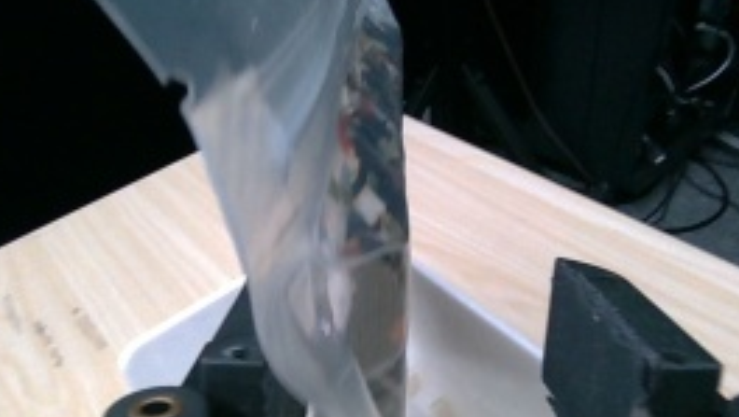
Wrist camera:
> Out of the surface at (79, 228) and the surface at (256, 390), which one is the farther away? Answer in JSON.
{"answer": "surface at (79, 228)"}
> Which is the more faraway one, the surface at (547, 82) or the surface at (4, 373)? Answer in JSON.
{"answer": "surface at (547, 82)"}
> please estimate depth for the surface at (704, 20)
Use cm. Answer in JSON.
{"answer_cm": 143.8}
> Find the depth of the surface at (589, 180). Use cm. Answer in JSON.
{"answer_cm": 147.9}
> camera to the surface at (614, 387) distance pls
Use cm. Answer in JSON.
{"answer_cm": 7.6}
